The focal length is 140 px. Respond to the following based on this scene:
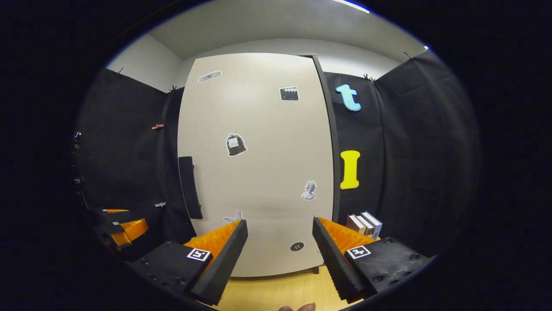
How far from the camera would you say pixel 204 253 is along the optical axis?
6.3 cm

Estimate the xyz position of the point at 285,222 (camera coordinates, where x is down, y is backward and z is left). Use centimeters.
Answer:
(17.9, -31.2, -2.2)

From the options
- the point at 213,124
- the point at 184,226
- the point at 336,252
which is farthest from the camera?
the point at 184,226

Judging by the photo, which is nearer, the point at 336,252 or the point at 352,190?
the point at 336,252

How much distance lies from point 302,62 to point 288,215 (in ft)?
1.591

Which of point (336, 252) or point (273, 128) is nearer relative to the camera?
point (336, 252)

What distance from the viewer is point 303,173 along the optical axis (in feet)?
1.024

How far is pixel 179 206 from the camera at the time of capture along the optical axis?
762mm

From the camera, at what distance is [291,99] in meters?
0.309

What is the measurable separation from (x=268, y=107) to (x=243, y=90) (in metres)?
0.084

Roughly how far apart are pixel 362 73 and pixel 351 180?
42.97 inches

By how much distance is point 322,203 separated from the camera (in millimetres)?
316

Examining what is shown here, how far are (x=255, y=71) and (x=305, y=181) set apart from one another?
0.350 meters

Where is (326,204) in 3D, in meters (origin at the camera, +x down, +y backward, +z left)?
(0.131, -0.316, -0.125)

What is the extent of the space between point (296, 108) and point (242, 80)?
0.537ft

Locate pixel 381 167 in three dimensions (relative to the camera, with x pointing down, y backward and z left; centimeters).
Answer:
(7.1, -81.6, -78.5)

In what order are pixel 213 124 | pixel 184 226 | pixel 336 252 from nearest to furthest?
pixel 336 252, pixel 213 124, pixel 184 226

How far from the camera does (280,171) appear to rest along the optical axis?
30.9 centimetres

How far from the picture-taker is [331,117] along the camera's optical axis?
314mm

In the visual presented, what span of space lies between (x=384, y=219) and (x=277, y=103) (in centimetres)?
114.8

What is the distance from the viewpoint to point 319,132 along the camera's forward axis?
1.026 ft

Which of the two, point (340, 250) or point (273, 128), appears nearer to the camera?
point (340, 250)

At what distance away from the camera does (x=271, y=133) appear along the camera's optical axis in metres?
0.306
